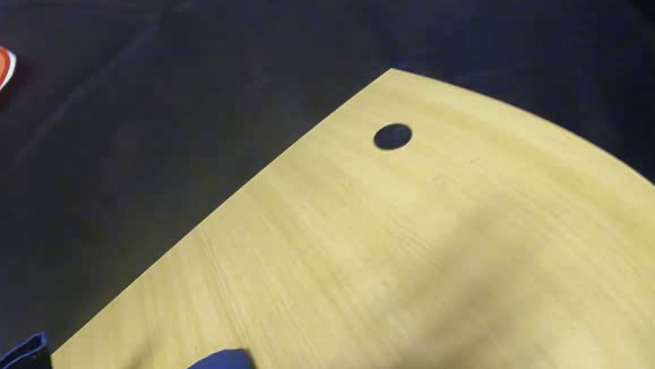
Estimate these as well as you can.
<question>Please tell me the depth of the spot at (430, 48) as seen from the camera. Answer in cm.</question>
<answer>The depth is 55.3 centimetres.</answer>
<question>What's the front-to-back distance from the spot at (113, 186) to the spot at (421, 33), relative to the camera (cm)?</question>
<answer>Close to 11.2 centimetres.</answer>
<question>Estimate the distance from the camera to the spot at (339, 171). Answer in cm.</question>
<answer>The depth is 47.4 centimetres.</answer>
